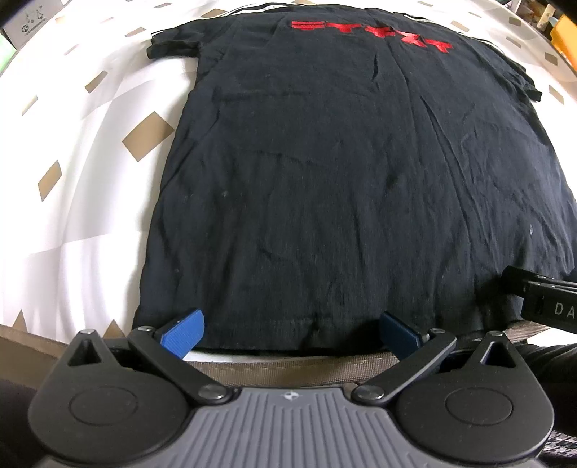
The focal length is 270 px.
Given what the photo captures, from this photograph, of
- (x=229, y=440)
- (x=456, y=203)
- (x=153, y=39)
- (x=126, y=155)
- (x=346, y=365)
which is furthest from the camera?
(x=153, y=39)

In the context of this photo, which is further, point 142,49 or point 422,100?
point 142,49

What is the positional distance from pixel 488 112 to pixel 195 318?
333 millimetres

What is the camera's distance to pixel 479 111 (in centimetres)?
20.6

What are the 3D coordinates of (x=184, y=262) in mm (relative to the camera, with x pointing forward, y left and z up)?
(162, 67, -8)

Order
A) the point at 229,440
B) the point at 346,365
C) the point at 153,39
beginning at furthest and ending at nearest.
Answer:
the point at 153,39 > the point at 346,365 > the point at 229,440

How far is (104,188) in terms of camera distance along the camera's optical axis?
0.616ft

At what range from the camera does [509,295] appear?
150mm

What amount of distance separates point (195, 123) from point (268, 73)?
89 mm

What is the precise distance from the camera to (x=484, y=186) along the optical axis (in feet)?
0.585

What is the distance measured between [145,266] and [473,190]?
0.821ft

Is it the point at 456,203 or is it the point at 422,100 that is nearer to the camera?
the point at 456,203

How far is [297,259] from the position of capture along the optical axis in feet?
0.534

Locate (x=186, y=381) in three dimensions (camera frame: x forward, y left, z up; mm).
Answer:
(66, 29, -37)

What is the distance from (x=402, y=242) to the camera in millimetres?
165

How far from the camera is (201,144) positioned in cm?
18.9

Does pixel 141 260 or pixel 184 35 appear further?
pixel 184 35

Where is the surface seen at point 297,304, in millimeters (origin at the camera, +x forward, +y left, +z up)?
(155, -4, -31)

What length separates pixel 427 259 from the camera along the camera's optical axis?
16.1cm

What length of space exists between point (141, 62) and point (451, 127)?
14.83 inches

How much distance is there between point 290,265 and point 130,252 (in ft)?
0.375

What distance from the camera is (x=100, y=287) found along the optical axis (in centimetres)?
16.1

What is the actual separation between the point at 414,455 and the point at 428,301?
0.427ft
